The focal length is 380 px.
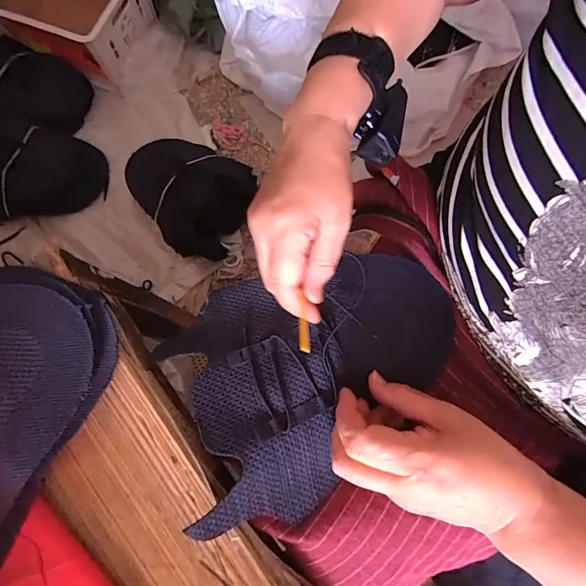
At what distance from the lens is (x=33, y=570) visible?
26.6 cm

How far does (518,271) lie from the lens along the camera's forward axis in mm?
230

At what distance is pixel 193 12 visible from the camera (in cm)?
90.1

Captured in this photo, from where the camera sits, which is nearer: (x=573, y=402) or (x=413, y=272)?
(x=573, y=402)

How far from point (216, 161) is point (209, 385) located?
593 millimetres

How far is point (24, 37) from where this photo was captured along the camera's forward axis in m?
0.81

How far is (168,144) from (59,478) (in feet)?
2.19

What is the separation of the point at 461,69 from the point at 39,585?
3.438 ft

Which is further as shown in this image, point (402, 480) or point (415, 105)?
point (415, 105)

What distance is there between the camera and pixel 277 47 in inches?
33.91

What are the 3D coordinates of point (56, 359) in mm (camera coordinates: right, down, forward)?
(-179, 50, 286)

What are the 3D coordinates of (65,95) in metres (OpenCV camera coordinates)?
(-0.520, -0.453, 0.864)

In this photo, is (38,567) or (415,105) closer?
(38,567)

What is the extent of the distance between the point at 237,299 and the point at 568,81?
0.868ft

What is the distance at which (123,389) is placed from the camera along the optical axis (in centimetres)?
30.3

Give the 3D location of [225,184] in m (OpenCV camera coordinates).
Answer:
(-0.140, -0.223, 0.777)

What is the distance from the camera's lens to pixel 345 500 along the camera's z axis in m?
0.29

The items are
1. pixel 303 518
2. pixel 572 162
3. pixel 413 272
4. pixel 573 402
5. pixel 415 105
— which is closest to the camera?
pixel 572 162

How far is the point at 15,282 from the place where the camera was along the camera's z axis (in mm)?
302

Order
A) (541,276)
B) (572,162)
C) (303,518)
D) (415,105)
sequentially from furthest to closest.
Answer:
(415,105) > (303,518) > (541,276) > (572,162)

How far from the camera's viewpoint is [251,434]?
0.907ft

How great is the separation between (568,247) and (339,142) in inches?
6.06

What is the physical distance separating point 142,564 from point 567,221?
35.4 centimetres
